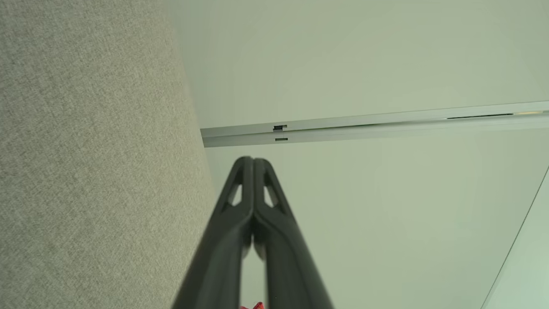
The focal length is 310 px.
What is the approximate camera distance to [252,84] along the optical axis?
0.724 metres

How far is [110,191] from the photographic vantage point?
0.210m

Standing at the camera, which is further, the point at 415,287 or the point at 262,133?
the point at 415,287

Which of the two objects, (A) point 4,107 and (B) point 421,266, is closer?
(A) point 4,107

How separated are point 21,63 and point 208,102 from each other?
615 millimetres

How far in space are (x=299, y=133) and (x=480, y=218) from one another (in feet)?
2.057

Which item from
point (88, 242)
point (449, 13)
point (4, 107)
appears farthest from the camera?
point (449, 13)

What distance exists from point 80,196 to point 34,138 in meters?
0.048

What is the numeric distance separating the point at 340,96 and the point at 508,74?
372 mm

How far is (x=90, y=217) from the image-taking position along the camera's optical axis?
0.188 meters

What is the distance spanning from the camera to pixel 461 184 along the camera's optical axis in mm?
897

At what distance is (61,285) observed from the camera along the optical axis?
16.2cm

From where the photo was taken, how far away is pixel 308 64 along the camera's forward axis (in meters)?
0.700

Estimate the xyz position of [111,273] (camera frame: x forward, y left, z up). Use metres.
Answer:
(0.207, 0.118, -0.086)

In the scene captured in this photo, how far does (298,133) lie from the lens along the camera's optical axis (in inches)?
31.73

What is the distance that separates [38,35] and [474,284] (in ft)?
4.562

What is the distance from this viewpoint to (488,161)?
856 mm

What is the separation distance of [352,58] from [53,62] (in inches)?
24.90

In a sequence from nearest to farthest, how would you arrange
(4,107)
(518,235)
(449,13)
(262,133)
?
(4,107) < (449,13) < (262,133) < (518,235)

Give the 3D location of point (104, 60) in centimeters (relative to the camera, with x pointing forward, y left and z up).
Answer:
(20.9, 12.5, 6.9)

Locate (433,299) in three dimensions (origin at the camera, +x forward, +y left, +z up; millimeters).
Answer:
(1179, -588, -542)

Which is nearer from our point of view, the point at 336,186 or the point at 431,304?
the point at 336,186

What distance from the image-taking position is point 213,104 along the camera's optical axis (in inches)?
29.57
